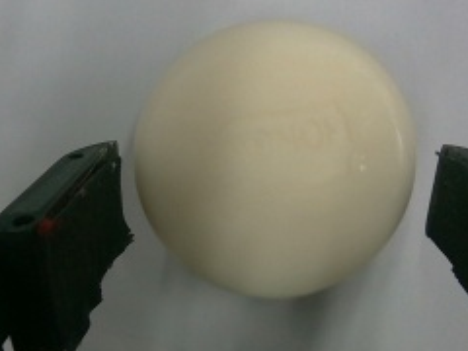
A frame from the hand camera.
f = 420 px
[request] Judging by the image, how wide do you think the cream egg-shaped ball is (cm)? Tell me briefly.
[reply] Maybe 6.2 centimeters.
[request] how far away is the cream egg-shaped ball from the camera in this shot
(Unit: cm) Tell me briefly.
[reply] 9.1 centimeters from the camera.
